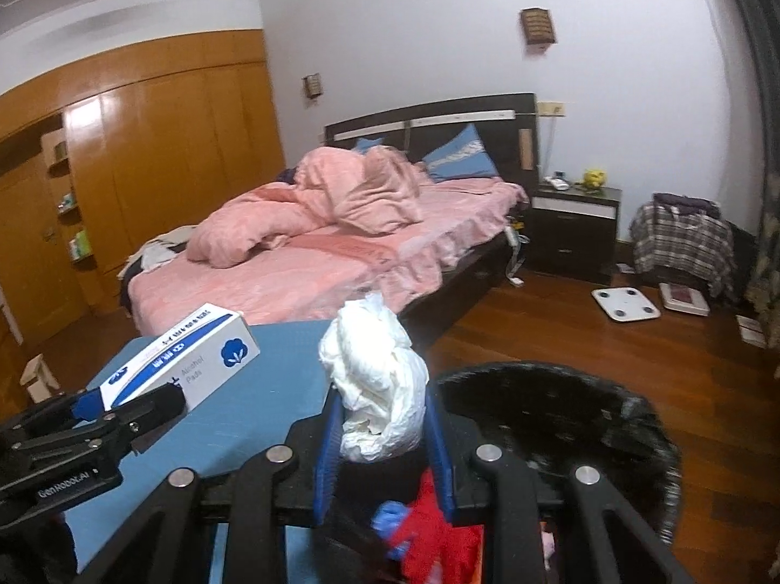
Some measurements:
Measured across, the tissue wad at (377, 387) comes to 3.2cm.
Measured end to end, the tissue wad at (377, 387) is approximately 5.7cm.
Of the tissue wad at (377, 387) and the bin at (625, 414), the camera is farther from the bin.
